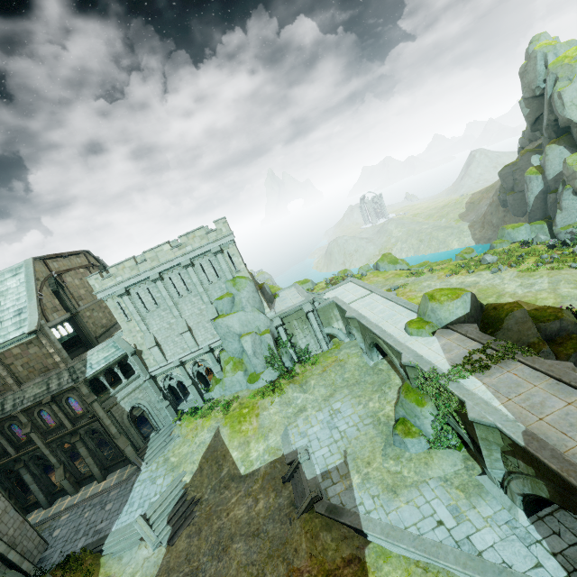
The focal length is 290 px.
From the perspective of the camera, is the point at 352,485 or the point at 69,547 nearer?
the point at 352,485

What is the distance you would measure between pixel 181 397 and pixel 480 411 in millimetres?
30421

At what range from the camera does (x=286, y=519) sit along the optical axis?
17.3 m

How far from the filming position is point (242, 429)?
24.3m

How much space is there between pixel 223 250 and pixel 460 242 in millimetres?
57296

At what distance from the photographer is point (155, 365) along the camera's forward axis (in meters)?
29.1

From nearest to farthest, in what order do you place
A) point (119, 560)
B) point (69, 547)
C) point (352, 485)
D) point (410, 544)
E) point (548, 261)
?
point (410, 544), point (352, 485), point (119, 560), point (69, 547), point (548, 261)

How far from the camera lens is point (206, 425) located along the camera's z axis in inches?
1059

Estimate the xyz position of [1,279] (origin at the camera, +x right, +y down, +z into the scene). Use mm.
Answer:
(-26267, -866, 26391)

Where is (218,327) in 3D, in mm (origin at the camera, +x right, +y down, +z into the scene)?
(-6872, 3857, 28375)

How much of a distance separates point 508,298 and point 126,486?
37696 millimetres

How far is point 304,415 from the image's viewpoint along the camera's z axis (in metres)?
23.7

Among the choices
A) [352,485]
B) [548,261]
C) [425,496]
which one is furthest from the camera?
[548,261]

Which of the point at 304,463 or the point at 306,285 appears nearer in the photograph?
the point at 304,463

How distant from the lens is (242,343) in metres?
27.4

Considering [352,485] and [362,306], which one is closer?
[352,485]

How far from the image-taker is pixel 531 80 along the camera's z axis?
123ft

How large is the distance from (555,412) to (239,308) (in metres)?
23.1

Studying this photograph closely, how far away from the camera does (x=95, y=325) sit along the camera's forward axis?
102 ft

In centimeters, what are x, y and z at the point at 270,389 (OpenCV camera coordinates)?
(-166, 948, 2720)

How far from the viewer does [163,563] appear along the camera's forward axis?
1803 cm

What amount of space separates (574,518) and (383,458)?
822 cm

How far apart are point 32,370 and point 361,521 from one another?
28.3 meters
